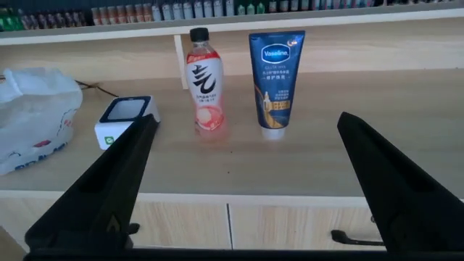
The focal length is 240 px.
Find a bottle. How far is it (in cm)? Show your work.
Location: (205, 85)
Opposite edges: (202, 27), (205, 129)
Span in the image = √((205 - 202)² + (129 - 27)²) = 102 px
Actual span ≈ 16.7 cm
Depth = focal length × actual span / span in the image = 240 × 16.7 / 102 = 39.3 cm
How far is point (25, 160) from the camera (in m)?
0.42
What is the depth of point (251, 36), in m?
0.36
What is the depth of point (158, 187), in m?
0.37
